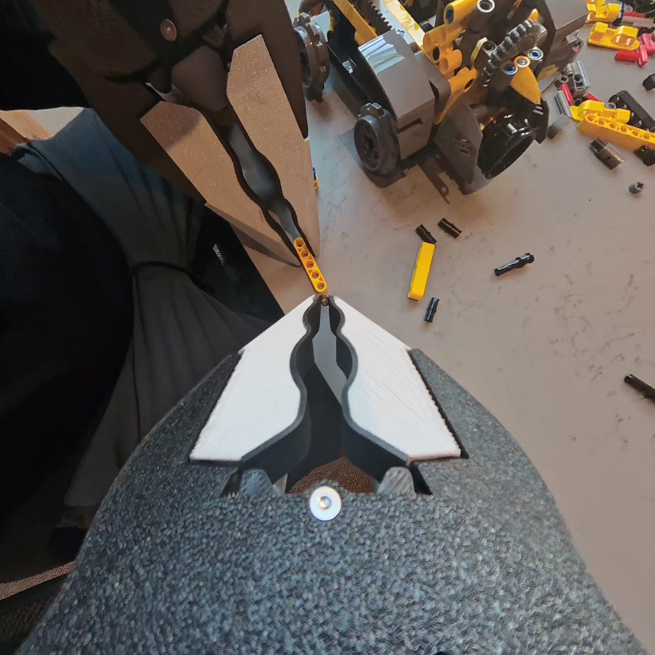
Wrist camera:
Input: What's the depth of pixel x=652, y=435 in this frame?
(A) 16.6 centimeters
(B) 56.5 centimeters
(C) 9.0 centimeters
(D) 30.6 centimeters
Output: A
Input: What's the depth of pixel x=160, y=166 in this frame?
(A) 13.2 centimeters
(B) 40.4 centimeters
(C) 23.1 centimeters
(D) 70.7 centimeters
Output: A
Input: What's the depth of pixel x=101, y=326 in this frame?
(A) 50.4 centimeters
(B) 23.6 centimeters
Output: B
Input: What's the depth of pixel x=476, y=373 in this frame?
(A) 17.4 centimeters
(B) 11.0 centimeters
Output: A
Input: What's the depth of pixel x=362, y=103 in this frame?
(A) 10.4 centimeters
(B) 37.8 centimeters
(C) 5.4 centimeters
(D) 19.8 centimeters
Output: D
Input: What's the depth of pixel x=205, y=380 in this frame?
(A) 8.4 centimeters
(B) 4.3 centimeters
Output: A
